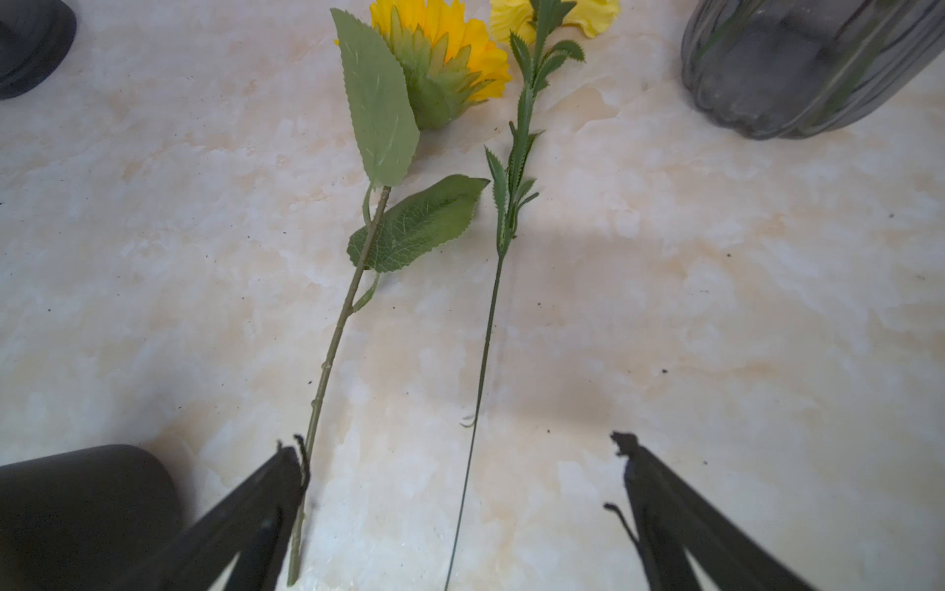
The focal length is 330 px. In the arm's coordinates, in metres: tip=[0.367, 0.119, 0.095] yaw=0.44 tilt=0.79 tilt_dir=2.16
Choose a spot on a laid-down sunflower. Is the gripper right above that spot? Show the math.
Laid-down sunflower: at (454, 64)
Going straight down, the gripper lands at: (487, 440)
Offset right in the picture ≈ -0.010 m
Offset up in the picture ≈ 0.177 m
Picture right, in the arm's axes = (cos(yaw), sin(yaw)) = (cos(0.44), sin(0.44)) = (0.905, 0.426)
Picture up, in the arm's axes = (-sin(yaw), cos(yaw)) = (-0.426, 0.905)
Move = offset right * picture right + offset up * picture up = -0.010 * (0.905, 0.426) + 0.177 * (-0.426, 0.905) = (-0.084, 0.156) m
New position = tip + move = (0.367, 0.119) + (-0.084, 0.156) = (0.283, 0.275) m
Length of the move = sqrt((-0.084)^2 + 0.156^2) = 0.177 m
Lined up (within 0.02 m)? 0.177 >= 0.02, so no
